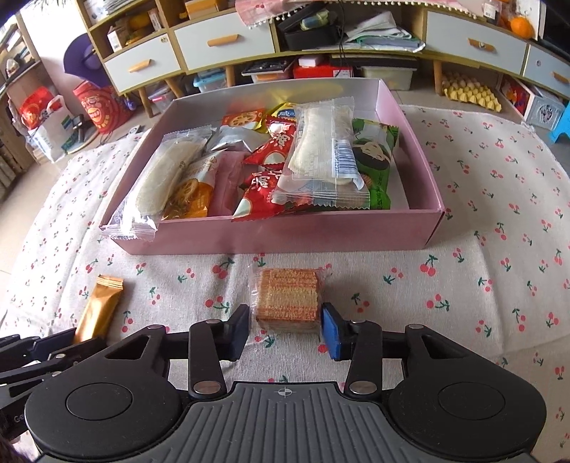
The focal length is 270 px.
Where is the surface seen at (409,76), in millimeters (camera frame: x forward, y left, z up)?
(814, -487, 666)

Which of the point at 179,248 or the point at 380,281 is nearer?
the point at 380,281

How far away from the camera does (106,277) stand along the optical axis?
189 mm

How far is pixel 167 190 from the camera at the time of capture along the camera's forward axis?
0.17 metres

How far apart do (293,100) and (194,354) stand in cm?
28.8

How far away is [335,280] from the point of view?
6.99 inches

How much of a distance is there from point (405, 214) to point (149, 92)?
130.2 cm

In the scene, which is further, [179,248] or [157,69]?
[157,69]

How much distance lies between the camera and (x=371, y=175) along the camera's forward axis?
171mm

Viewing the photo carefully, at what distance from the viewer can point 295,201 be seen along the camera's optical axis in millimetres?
146

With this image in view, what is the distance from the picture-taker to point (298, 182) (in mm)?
146

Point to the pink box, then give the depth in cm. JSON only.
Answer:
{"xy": [271, 240], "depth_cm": 17.8}

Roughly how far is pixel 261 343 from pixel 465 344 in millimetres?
135

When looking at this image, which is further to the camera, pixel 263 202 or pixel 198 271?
pixel 198 271

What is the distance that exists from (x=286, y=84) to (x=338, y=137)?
0.506ft

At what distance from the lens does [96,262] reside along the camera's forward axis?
21.7 cm

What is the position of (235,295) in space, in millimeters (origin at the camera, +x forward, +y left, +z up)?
(180, 35, -34)

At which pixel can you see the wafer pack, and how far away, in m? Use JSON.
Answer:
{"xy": [289, 299], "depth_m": 0.133}

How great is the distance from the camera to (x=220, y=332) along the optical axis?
3.66 inches
